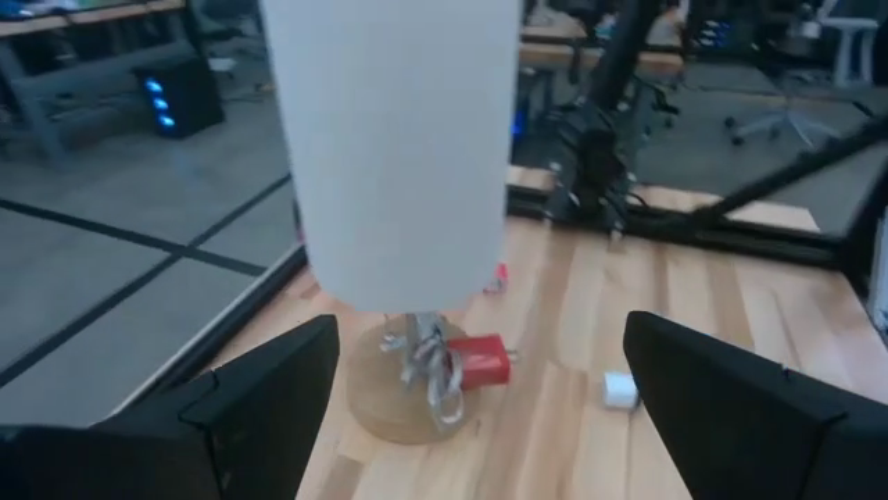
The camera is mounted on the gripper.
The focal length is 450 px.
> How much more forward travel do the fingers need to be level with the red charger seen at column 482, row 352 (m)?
About 0.286 m, forward only.
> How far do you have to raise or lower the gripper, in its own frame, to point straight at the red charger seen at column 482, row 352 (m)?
You'd move 0.184 m down.
